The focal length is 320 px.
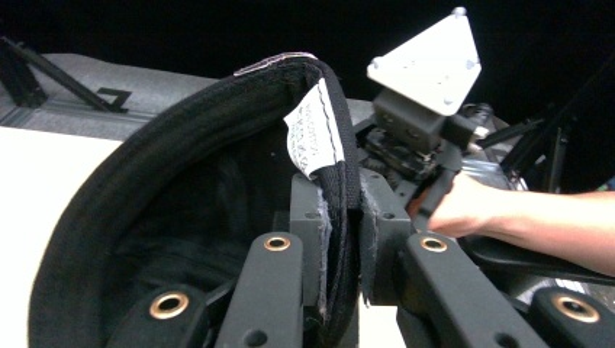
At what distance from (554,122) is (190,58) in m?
1.397

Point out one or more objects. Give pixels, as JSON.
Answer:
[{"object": "white label", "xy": [312, 134]}]

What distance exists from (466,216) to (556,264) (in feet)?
0.463

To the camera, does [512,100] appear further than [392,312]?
Yes

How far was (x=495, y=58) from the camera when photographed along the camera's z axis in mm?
1179

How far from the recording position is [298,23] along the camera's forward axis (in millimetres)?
1101

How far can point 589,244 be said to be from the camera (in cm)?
30.1

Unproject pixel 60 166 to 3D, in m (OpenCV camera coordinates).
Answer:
(-0.272, -0.009, 0.342)

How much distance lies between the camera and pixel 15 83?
1260 mm

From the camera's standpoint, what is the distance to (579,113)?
1.072 m

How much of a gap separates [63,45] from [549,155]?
1.954 metres

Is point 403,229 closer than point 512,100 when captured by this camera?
Yes

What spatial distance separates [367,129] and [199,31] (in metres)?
1.138

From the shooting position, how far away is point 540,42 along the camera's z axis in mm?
1112

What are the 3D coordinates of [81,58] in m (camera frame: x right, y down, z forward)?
(-1.140, -0.584, 1.576)

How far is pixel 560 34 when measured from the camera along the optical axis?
108.1 centimetres

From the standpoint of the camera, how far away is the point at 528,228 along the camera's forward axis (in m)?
0.299

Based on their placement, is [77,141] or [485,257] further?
[77,141]
